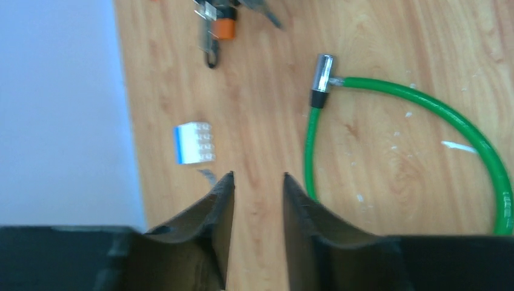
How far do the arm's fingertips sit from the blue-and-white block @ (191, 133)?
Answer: The gap from the gripper tips to the blue-and-white block @ (191, 133) is around 11 in.
